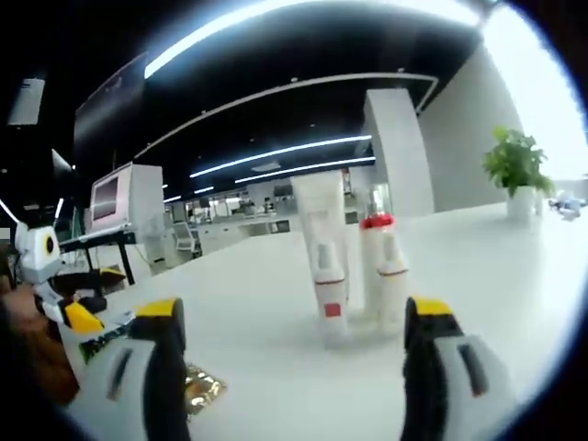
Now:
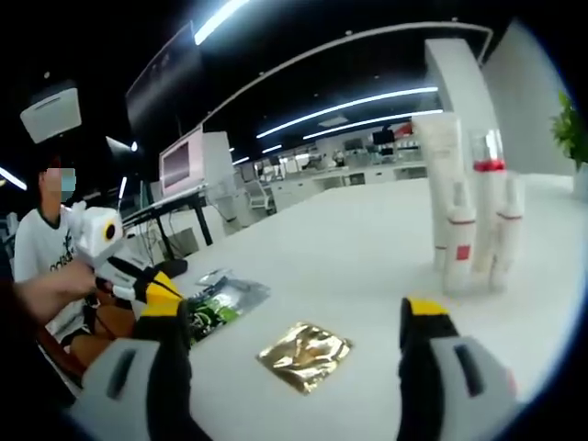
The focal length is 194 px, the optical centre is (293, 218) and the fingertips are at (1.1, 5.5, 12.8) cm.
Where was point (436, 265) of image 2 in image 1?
[319, 320]
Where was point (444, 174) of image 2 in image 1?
[318, 235]
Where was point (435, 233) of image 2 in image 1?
[315, 290]
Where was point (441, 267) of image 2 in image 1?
[320, 322]
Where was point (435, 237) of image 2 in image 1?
[316, 293]
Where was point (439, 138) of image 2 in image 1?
[317, 199]
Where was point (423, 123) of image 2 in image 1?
[302, 184]
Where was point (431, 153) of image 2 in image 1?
[306, 214]
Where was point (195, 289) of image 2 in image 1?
[111, 327]
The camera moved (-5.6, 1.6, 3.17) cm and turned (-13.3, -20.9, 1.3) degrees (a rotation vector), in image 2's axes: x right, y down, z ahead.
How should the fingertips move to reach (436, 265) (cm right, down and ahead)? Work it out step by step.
In image 1: (319, 320)
Lens distortion: too large to triangulate
Depth by eye ≈ 18.4 cm
Right of the camera ≈ 17.7 cm
Down from the camera ≈ 5.9 cm
From the fingertips = (right, down, depth) − fingertips = (17.7, 5.9, 18.4) − (1.1, 5.5, 12.8) = (16.6, 0.4, 5.6) cm
Is that point where the fingertips would close? no
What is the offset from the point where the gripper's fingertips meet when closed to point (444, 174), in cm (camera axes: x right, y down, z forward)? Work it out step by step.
In image 1: (318, 235)
Lens distortion: too large to triangulate
Depth by eye ≈ 15.4 cm
Right of the camera ≈ 15.9 cm
Down from the camera ≈ -4.6 cm
From the fingertips = (right, down, depth) − fingertips = (15.9, -4.6, 15.4) − (1.1, 5.5, 12.8) = (14.8, -10.1, 2.6) cm
Is that point where the fingertips would close? no
